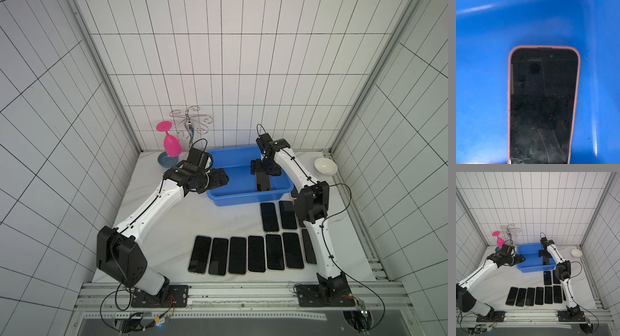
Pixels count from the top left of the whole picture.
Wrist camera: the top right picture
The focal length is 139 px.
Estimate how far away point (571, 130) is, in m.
0.16
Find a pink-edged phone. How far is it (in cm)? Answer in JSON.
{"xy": [542, 109], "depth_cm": 15.6}
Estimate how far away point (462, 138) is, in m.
0.18
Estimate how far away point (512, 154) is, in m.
0.17
